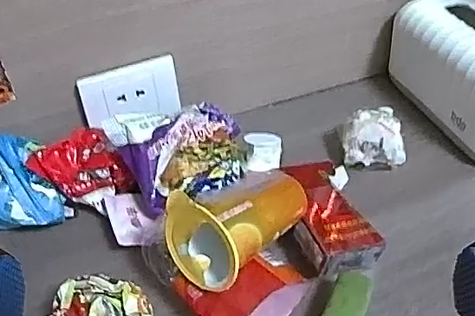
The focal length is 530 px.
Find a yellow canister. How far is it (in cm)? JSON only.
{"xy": [217, 232], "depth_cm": 29.1}
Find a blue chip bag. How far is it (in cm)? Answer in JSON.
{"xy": [5, 196], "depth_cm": 38.7}
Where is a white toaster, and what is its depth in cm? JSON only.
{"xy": [472, 67], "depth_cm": 40.1}
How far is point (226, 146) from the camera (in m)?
0.407
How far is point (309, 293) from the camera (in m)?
0.346
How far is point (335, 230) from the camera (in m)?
0.344
